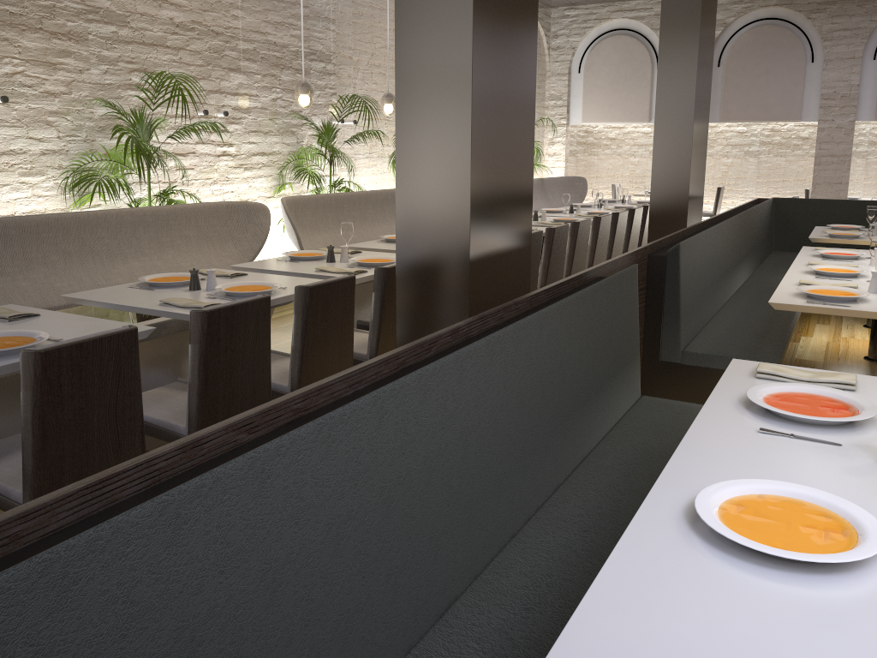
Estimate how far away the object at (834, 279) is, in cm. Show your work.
Edge pixels: (815, 277), (853, 281)
Actual span ≈ 21.2 cm
Apparent span = √((853 − 815)² + (281 − 277)²) = 38 px
Focal length ≈ 760 px
Depth = focal length × actual span ÷ apparent span = 760 × 21.2 ÷ 38 = 424.0 cm
